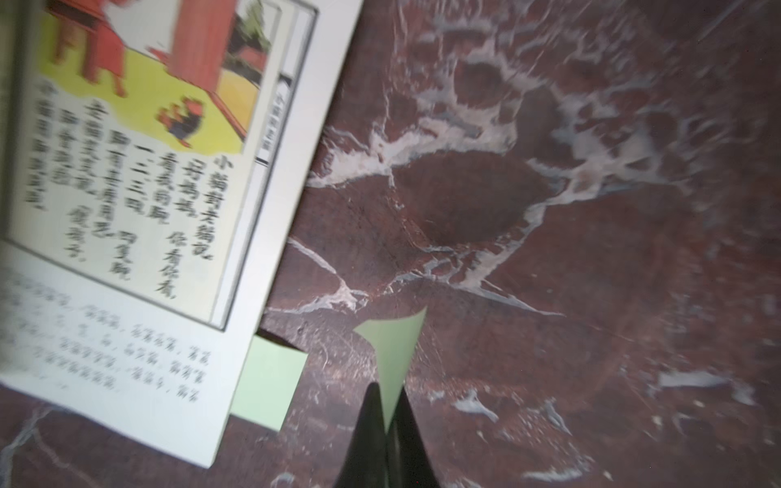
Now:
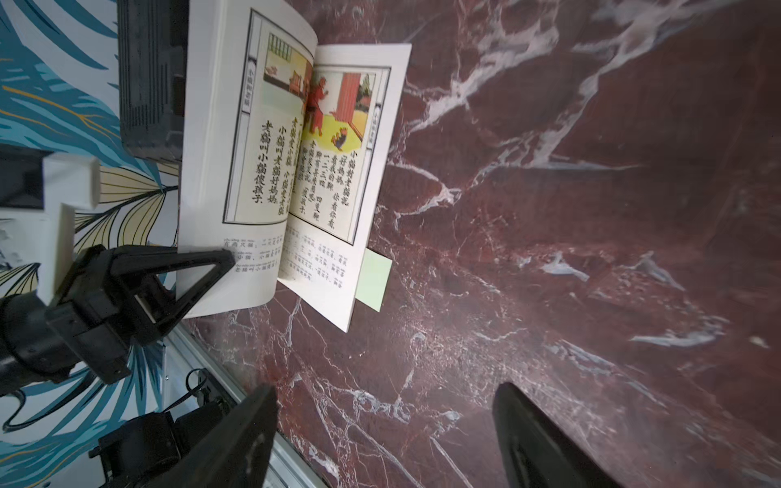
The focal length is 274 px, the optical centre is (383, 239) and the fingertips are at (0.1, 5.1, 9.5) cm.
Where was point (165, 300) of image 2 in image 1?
out of view
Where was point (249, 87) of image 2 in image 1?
out of view
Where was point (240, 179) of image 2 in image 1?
out of view
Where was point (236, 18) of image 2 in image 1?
out of view
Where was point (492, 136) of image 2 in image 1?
[420, 234]
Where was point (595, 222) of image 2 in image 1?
[513, 363]
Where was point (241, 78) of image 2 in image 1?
out of view
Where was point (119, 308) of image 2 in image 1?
out of view
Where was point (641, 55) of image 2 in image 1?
[586, 201]
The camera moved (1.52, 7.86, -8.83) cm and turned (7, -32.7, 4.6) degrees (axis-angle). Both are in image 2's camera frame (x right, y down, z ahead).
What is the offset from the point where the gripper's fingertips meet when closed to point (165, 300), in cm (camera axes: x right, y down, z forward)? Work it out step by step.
In image 1: out of view, so can't triangulate
Depth ≈ 23.3 cm
Right of the camera ≈ -18.5 cm
Down from the camera ≈ 4.9 cm
Offset = (right, down, depth) − fingertips = (-18.5, 4.9, 23.3) − (0.1, 5.1, 9.5) = (-18.6, -0.2, 13.8) cm
Between the fingers? no
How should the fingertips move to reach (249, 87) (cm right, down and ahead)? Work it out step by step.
In image 1: out of view, so can't triangulate
Depth ≈ 22.6 cm
Right of the camera ≈ -11.1 cm
Down from the camera ≈ -11.7 cm
Offset = (right, down, depth) − fingertips = (-11.1, -11.7, 22.6) − (0.1, 5.1, 9.5) = (-11.2, -16.8, 13.1) cm
Between the fingers? no
